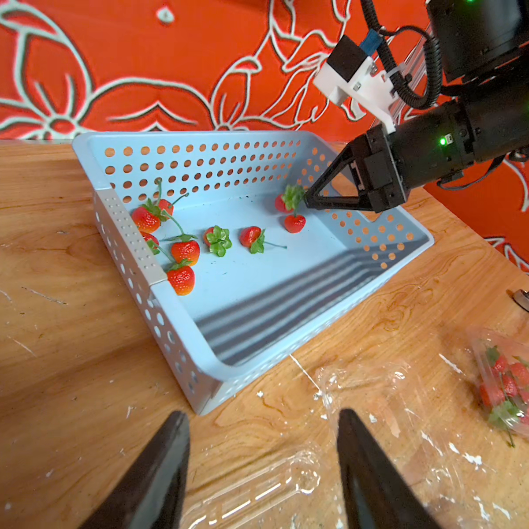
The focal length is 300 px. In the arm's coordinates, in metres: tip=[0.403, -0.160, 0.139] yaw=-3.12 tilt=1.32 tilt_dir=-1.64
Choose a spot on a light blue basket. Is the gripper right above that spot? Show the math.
Light blue basket: at (262, 302)
Spot straight below the gripper: (196, 505)
Error right in the picture ≈ 0.040 m
Error up in the picture ≈ 0.149 m
Picture right, in the arm's axes = (cos(yaw), sin(yaw)) = (cos(-3.12), sin(-3.12)) = (-1.000, -0.022)
Picture up, in the arm's axes = (-sin(yaw), cos(yaw)) = (0.022, -1.000)
Move = error right × picture right + error up × picture up = 0.040 × (-1.000, -0.022) + 0.149 × (0.022, -1.000) = (-0.037, -0.150) m
Target = tip + move = (0.403, -0.160) + (-0.037, -0.150) = (0.366, -0.310) m
Length of the move = √((-0.037)² + (-0.150)²) = 0.154 m
Lined up (within 0.02 m)? 0.154 ≥ 0.02, so no
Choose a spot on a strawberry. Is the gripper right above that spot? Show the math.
Strawberry: at (295, 221)
Spot straight below the gripper: (196, 505)
Error right in the picture ≈ 0.078 m
Error up in the picture ≈ 0.268 m
Picture right, in the arm's axes = (cos(yaw), sin(yaw)) = (cos(-3.12), sin(-3.12)) = (-1.000, -0.022)
Picture up, in the arm's axes = (-sin(yaw), cos(yaw)) = (0.022, -1.000)
Move = error right × picture right + error up × picture up = 0.078 × (-1.000, -0.022) + 0.268 × (0.022, -1.000) = (-0.072, -0.270) m
Target = tip + move = (0.403, -0.160) + (-0.072, -0.270) = (0.331, -0.430) m
Length of the move = √((-0.072)² + (-0.270)²) = 0.279 m
Lined up (within 0.02 m)? 0.279 ≥ 0.02, so no
